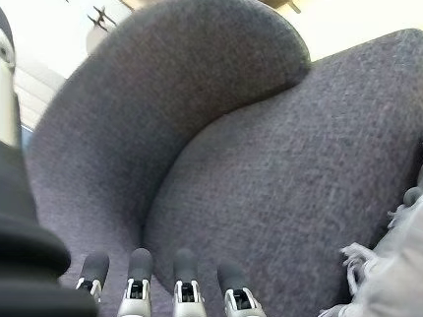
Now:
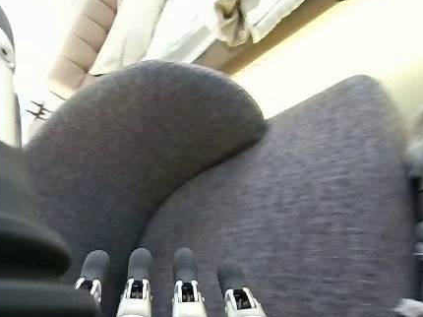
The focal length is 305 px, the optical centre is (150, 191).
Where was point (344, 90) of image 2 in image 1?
[390, 44]
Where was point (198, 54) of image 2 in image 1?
out of view
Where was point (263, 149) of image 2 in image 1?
[296, 94]
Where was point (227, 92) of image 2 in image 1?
[275, 31]
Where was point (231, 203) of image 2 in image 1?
[252, 144]
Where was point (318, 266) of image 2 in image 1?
[296, 209]
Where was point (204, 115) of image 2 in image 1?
[247, 52]
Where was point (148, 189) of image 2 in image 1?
[187, 118]
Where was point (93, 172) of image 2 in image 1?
[140, 96]
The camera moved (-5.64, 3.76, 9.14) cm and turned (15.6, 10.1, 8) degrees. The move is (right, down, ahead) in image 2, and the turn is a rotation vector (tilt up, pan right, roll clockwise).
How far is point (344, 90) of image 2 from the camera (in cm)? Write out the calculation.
Match in image 1: (390, 44)
Lens distortion: too large to triangulate
Depth ≈ 48.9 cm
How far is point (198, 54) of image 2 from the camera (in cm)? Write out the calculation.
Match in image 1: out of view, so can't triangulate
Depth ≈ 157.4 cm
